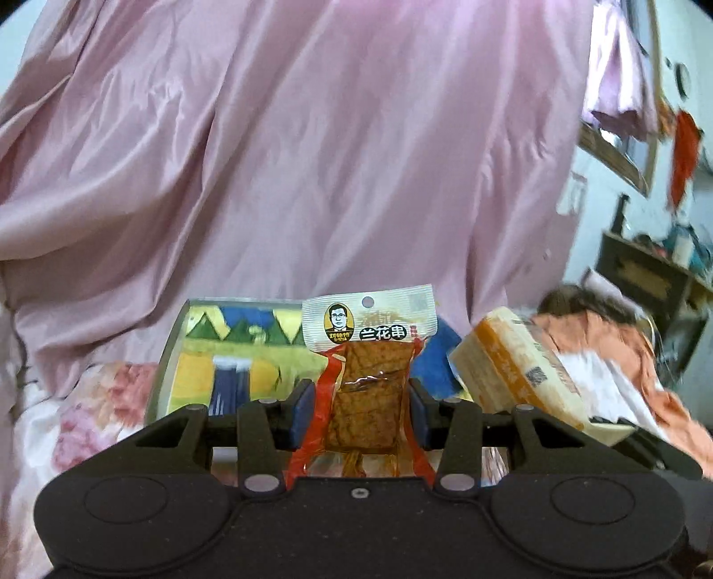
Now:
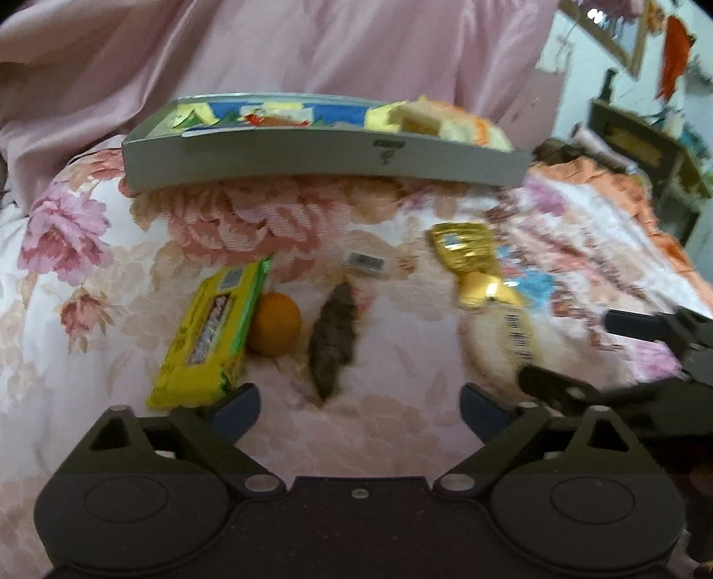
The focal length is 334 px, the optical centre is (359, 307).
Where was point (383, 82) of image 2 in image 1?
[396, 264]
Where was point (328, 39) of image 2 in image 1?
[343, 225]
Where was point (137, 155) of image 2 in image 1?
hidden
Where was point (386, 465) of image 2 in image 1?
out of view
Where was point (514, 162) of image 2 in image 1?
hidden
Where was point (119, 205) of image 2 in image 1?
hidden
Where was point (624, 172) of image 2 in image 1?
[631, 318]
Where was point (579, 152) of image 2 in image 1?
[589, 299]
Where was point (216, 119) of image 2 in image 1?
[228, 328]
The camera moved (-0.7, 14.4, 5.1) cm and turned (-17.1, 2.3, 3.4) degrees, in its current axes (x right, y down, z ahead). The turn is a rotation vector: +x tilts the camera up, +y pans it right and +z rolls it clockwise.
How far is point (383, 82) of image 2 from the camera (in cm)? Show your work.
Match in image 1: (396, 264)
Lens distortion: too large to triangulate
Estimated depth ≈ 47.6 cm
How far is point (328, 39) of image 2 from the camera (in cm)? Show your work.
Match in image 1: (343, 225)
Lens distortion: too large to triangulate
Estimated depth ≈ 37.9 cm
